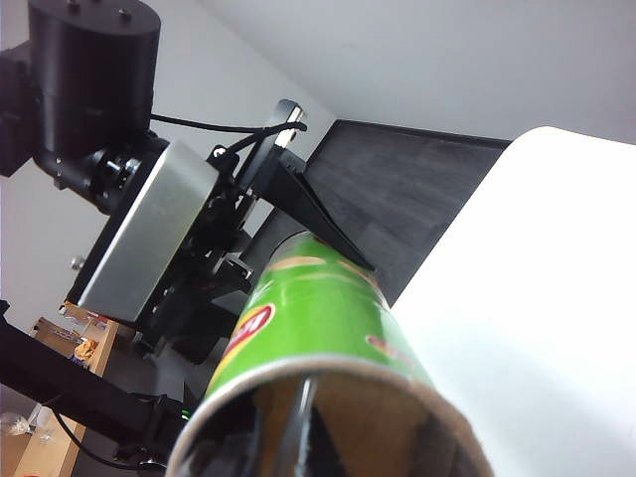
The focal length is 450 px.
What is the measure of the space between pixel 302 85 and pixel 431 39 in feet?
5.238

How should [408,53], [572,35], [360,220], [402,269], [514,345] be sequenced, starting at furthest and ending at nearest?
1. [360,220]
2. [402,269]
3. [408,53]
4. [572,35]
5. [514,345]

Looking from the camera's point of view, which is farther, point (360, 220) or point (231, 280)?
point (360, 220)

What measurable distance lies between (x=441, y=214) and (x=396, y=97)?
1.869 ft

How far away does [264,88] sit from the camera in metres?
2.825

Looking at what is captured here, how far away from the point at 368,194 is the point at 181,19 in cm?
144.6

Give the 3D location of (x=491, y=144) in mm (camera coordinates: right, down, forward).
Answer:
(662, -365, 1791)

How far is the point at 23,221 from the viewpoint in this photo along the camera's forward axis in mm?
2689

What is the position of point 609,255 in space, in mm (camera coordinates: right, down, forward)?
(272, 18, 432)

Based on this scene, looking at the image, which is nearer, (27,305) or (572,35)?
(572,35)

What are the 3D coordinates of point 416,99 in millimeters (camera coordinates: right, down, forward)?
(386, -568, 1874)

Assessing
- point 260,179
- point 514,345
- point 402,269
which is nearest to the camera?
point 260,179

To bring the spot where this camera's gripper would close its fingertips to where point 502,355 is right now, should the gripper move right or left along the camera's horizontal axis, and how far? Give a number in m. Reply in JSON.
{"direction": "right", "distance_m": 0.192}

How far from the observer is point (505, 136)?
163.9 centimetres

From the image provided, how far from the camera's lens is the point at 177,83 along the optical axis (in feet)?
8.716

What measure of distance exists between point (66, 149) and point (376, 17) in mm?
1380

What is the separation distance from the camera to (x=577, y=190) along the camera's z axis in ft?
1.661

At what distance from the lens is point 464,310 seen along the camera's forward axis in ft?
1.773

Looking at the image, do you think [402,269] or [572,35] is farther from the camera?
[402,269]

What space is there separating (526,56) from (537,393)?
3.173ft

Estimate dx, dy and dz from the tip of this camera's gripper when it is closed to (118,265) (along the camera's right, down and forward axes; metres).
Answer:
(-0.068, -0.026, 0.075)

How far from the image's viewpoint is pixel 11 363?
1.421ft

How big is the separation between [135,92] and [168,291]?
10.9 cm

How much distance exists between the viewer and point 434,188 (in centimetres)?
199.9

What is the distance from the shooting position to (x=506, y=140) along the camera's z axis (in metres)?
1.670

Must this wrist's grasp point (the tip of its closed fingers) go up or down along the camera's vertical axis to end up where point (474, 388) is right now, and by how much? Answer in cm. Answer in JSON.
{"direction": "down", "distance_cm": 11.9}

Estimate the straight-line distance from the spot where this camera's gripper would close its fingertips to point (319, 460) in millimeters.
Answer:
19
